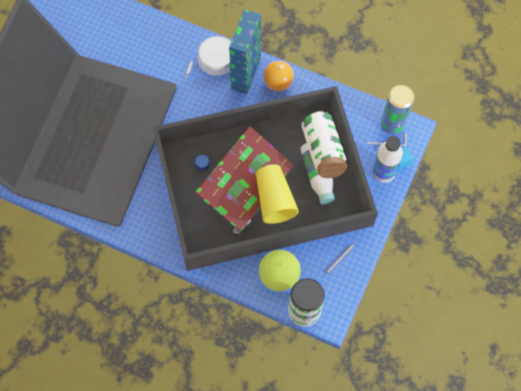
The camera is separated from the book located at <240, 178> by 192 centimeters.
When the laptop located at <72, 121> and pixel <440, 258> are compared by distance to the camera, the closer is the laptop located at <72, 121>.
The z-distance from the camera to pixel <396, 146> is 187 centimeters.
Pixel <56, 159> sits 200 centimeters from the camera.
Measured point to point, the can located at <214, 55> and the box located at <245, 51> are 18 centimeters apart.
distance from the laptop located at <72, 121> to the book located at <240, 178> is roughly 40 centimeters
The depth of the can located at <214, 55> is 207 centimeters.
